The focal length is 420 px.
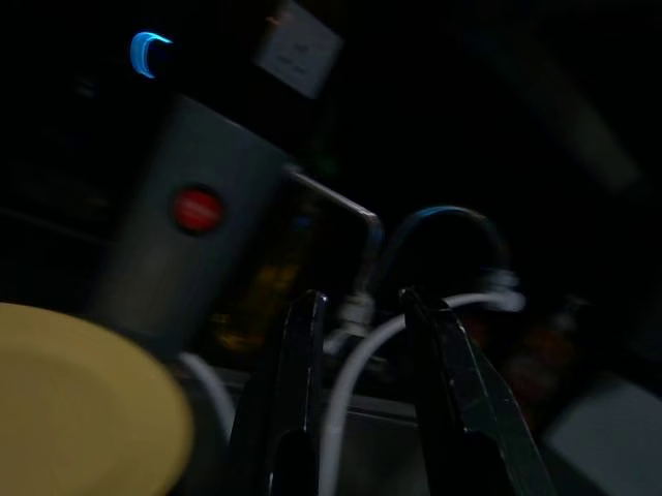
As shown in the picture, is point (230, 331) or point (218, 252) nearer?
point (218, 252)

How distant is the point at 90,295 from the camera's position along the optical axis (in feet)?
1.239

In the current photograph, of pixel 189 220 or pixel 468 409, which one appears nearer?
pixel 468 409

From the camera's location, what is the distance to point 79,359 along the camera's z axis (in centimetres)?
30.5

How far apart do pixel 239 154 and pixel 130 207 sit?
10.7 centimetres

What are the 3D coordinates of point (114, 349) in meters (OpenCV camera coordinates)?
(-0.169, 0.080, 0.319)

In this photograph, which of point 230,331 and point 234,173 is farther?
point 230,331

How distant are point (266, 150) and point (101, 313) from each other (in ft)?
0.677

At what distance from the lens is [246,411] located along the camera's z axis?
7.1cm

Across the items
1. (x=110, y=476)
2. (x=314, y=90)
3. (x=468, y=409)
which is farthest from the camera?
(x=314, y=90)

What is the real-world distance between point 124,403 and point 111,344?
4.9 centimetres

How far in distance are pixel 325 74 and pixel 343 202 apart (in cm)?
19.4

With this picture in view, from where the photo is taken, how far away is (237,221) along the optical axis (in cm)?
37.8

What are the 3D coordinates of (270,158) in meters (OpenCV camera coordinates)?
(-0.056, -0.076, 0.365)

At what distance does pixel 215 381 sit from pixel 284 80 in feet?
1.140

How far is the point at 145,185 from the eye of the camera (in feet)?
1.165

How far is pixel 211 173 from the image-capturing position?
1.149 feet

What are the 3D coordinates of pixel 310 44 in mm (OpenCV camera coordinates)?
(-27, -229, 476)

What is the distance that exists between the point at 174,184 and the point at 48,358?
159mm

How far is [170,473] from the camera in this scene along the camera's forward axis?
253 mm

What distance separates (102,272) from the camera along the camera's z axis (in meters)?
0.372

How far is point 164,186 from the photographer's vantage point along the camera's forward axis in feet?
1.149

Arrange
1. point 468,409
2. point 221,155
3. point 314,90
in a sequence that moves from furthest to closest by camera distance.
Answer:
point 314,90, point 221,155, point 468,409
